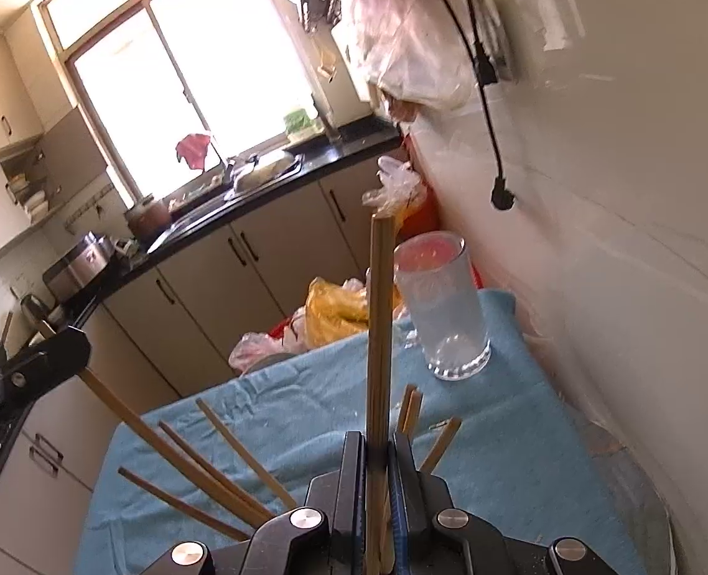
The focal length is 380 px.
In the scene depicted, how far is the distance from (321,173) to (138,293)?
916 mm

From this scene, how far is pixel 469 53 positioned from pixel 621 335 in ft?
1.341

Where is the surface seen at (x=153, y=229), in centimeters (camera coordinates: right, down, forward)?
(-98.5, -31.4, 169.3)

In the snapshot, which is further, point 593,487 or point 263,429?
point 263,429

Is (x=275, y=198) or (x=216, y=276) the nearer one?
(x=275, y=198)

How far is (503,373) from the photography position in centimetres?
39.7

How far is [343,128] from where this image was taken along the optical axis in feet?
5.626

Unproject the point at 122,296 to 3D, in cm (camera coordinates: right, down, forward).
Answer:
(-101.7, 0.6, 146.1)

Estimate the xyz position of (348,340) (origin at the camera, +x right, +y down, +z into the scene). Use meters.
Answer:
(-0.009, 0.077, 0.556)

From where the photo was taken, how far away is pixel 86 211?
5.727 ft

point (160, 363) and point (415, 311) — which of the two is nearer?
point (415, 311)

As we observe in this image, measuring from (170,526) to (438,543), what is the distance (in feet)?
1.530

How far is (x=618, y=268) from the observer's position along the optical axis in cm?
33.5

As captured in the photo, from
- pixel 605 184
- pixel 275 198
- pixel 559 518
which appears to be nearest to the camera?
pixel 559 518

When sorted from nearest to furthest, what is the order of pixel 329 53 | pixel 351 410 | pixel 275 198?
pixel 351 410 → pixel 275 198 → pixel 329 53

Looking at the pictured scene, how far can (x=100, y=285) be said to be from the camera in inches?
59.49

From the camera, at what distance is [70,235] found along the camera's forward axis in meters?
1.785

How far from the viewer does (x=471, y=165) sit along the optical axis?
0.702 meters

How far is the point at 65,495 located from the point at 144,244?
1.228 m

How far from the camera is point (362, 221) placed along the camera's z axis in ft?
4.703

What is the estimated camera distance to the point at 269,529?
0.067 meters

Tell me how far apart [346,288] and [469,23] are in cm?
66.4

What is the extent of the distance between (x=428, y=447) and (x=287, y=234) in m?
1.180
